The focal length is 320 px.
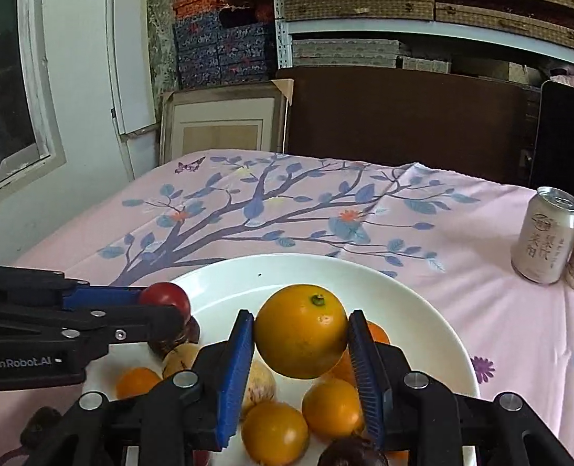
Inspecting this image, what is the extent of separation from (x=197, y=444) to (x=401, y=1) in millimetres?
1149

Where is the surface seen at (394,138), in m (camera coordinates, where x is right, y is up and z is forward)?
(0.362, 0.321, 1.020)

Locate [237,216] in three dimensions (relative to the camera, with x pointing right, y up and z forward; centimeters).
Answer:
(-6.4, 2.2, 41.9)

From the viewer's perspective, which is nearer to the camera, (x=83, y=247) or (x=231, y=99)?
(x=83, y=247)

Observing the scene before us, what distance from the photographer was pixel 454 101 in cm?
87.3

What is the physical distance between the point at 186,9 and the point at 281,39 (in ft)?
1.98

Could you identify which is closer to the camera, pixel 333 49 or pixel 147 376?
pixel 147 376

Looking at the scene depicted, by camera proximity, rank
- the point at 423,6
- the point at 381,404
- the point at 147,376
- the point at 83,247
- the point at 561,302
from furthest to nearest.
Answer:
1. the point at 423,6
2. the point at 83,247
3. the point at 561,302
4. the point at 147,376
5. the point at 381,404

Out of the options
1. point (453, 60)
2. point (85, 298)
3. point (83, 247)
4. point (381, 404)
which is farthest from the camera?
point (453, 60)

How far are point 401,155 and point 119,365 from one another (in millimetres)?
1039

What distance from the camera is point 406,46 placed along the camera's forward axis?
96.8 centimetres

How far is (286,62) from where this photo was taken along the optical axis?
3.681 feet

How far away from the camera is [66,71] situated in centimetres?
95.8

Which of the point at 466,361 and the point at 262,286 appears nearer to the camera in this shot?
the point at 466,361

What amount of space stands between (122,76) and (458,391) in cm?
154.2

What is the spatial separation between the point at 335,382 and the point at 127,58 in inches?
59.76

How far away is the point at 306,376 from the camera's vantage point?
0.11 metres

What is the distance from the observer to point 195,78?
4.572 feet

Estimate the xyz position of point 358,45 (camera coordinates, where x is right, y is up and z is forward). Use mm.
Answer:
(244, 665, 989)

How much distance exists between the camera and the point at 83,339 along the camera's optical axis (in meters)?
0.10

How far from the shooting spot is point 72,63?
0.97 meters

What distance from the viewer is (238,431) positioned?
0.17 metres

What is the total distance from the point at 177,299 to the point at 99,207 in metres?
0.41
